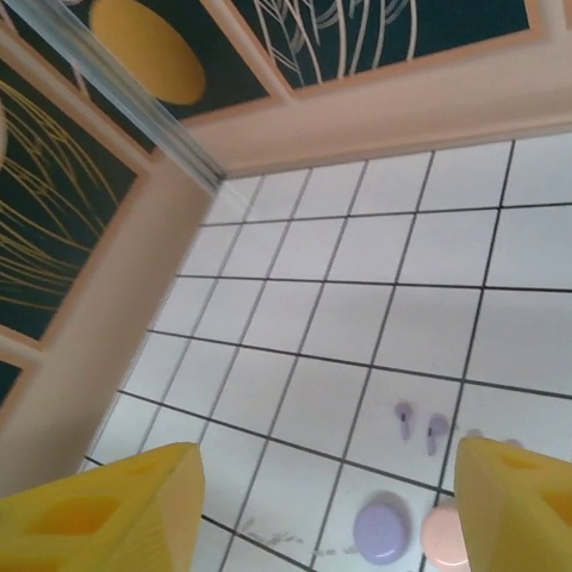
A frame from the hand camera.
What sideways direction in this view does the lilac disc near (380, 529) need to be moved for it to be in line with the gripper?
left
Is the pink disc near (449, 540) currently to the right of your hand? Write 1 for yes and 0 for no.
1
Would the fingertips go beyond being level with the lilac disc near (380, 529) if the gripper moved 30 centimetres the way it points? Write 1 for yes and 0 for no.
1
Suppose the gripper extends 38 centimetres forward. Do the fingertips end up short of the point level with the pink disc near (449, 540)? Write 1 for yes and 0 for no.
0
